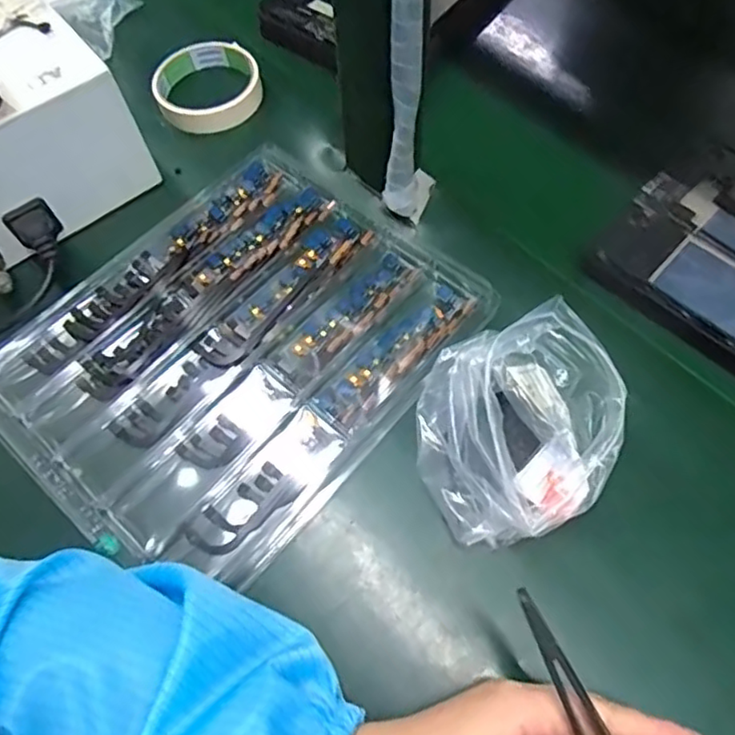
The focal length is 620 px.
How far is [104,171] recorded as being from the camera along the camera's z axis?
42.4 cm

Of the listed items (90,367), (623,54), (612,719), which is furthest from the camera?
(623,54)

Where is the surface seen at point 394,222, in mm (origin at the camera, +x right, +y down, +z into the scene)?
(20, -107, 452)

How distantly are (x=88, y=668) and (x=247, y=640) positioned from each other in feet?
0.219

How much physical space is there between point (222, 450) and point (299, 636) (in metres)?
0.122

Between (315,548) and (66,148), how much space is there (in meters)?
0.294

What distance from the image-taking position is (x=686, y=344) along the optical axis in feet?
1.265

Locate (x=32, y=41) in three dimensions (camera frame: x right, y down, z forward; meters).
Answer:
(-0.221, -0.215, 0.401)

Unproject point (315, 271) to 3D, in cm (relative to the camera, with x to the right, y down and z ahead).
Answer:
(-3.6, -6.6, 42.7)

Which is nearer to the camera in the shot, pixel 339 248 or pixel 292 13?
pixel 339 248

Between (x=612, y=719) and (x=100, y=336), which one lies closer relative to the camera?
(x=612, y=719)

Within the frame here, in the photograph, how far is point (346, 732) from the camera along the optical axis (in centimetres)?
27.3

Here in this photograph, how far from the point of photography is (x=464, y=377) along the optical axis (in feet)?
1.080

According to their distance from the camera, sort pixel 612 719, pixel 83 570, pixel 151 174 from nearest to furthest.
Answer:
pixel 612 719 < pixel 83 570 < pixel 151 174

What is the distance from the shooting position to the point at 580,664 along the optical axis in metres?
0.332

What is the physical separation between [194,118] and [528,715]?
46.5 cm

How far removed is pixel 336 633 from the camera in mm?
336

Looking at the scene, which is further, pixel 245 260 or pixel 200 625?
pixel 245 260

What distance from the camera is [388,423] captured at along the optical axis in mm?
380

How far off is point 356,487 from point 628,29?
0.822 meters

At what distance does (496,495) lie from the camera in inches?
12.52

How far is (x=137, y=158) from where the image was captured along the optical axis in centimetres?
43.0

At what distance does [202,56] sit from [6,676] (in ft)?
1.542
